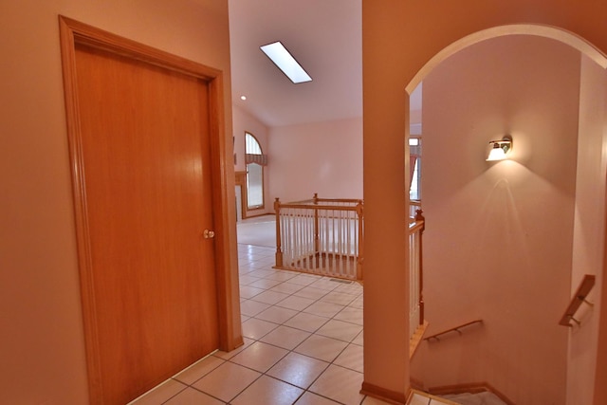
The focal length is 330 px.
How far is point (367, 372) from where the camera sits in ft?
6.75

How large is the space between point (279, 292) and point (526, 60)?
11.3 ft

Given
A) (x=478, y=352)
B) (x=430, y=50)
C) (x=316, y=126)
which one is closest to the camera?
(x=430, y=50)

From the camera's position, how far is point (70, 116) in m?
1.58

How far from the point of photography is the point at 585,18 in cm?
141

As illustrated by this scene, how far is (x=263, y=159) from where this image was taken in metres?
11.6

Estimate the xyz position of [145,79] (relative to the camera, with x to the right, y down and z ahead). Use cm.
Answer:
(-97, -76, 203)

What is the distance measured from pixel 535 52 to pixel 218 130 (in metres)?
2.97

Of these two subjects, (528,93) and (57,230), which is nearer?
(57,230)

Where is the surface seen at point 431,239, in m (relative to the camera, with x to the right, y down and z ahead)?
(1.53, 0.44, 3.95)

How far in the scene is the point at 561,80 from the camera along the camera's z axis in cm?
288

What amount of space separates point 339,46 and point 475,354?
567cm

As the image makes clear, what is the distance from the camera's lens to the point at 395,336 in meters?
1.96

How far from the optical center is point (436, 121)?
12.7ft

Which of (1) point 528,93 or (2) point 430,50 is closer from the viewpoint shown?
(2) point 430,50

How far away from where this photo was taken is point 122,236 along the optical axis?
1.93 metres

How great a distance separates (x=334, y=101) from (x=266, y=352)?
7630 millimetres

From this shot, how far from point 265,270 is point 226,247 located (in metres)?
2.38

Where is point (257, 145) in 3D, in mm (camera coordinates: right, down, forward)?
(-1592, -1970, 11430)

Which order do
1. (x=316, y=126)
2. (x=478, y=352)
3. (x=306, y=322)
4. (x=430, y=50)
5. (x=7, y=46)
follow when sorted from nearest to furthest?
(x=7, y=46) < (x=430, y=50) < (x=306, y=322) < (x=478, y=352) < (x=316, y=126)

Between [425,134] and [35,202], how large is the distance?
3.76 m

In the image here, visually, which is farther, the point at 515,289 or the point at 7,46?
the point at 515,289

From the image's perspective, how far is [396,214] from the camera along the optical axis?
6.21 ft
